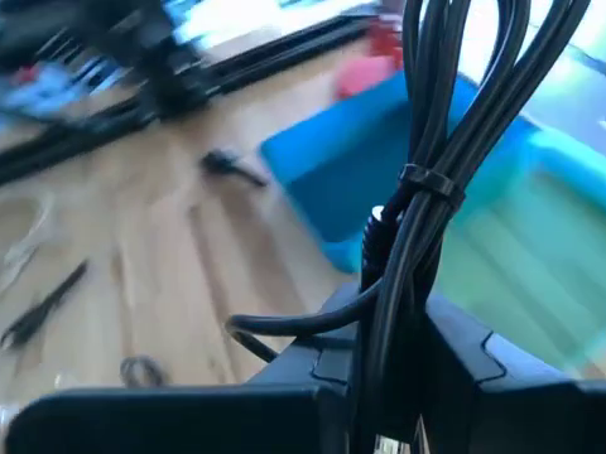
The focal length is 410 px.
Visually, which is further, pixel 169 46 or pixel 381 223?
pixel 169 46

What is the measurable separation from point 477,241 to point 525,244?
0.05m

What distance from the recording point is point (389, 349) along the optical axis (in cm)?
7.8

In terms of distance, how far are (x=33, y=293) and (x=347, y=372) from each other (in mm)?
576

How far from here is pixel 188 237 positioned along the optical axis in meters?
0.52

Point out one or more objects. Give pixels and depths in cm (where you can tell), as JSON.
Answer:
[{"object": "bundled black USB cable", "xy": [443, 189]}, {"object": "teal bin", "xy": [595, 266], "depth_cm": 35.6}]

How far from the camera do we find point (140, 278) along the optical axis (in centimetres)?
50.1

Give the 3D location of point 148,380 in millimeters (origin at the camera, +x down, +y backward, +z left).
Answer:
(149, -415, 149)

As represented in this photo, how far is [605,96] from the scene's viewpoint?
1674 mm

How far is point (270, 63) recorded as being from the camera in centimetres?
70.7

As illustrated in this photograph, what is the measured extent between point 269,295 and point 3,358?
11.77 inches

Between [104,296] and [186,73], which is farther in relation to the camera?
[186,73]

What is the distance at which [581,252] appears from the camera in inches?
14.50

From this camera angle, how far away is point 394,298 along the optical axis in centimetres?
7.9

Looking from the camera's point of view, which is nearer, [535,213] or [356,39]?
[535,213]

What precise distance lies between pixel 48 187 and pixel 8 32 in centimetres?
48.8

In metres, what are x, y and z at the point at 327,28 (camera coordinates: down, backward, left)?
(-0.360, -0.738, -0.046)

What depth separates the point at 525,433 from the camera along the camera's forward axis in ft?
0.14
